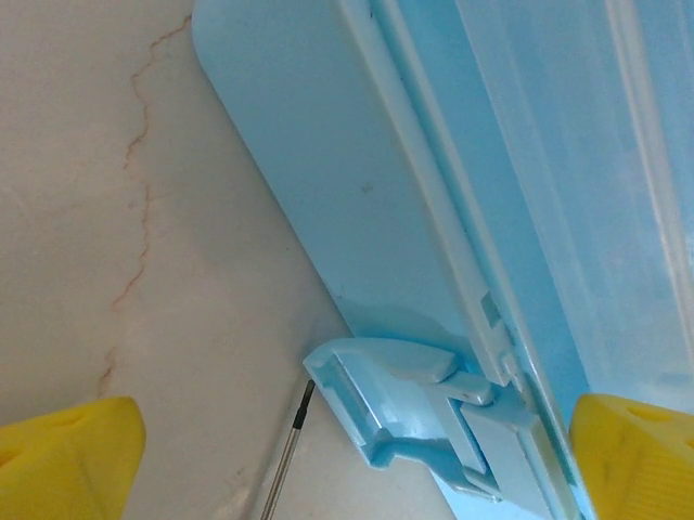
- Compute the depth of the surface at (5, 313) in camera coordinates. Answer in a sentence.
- From where the picture was taken, the surface at (5, 313) is about 3.6 in away.
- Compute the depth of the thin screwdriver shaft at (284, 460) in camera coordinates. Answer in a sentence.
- From where the picture was taken, the thin screwdriver shaft at (284, 460) is about 5.2 in away.
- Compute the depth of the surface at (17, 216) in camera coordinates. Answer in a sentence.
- From where the picture was taken, the surface at (17, 216) is about 3.7 in away.
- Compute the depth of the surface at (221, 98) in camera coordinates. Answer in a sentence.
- From where the picture was taken, the surface at (221, 98) is about 4.5 in away.
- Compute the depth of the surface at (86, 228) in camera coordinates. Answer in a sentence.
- From where the picture was taken, the surface at (86, 228) is about 4.0 in away.
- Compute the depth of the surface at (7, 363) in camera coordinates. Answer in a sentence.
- From where the picture was taken, the surface at (7, 363) is about 3.6 in away.
